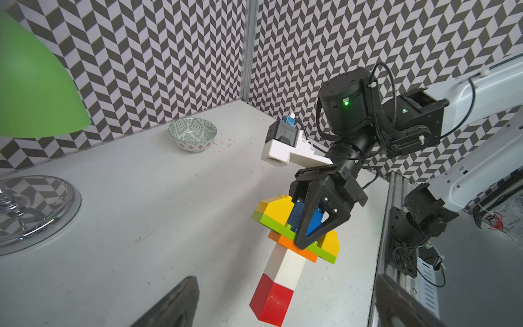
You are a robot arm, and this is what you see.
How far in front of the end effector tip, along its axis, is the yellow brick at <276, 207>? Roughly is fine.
12cm
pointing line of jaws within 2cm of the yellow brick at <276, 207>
no
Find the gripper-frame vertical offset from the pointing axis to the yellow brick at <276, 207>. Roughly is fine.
down: 4cm
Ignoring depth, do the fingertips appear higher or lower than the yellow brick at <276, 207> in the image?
lower
